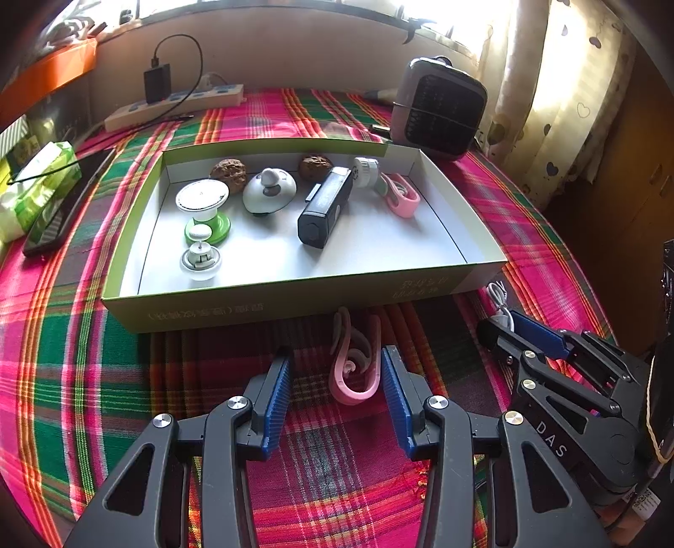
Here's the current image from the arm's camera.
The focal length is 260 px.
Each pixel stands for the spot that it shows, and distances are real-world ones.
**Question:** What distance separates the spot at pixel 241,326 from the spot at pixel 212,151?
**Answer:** 5.8 inches.

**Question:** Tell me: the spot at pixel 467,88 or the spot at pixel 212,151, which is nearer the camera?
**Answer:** The spot at pixel 212,151.

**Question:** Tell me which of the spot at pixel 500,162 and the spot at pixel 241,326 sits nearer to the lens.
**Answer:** The spot at pixel 241,326.

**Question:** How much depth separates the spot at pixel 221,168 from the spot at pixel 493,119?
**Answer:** 7.9 inches.

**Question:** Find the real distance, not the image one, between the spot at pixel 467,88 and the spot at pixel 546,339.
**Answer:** 11.4 inches.

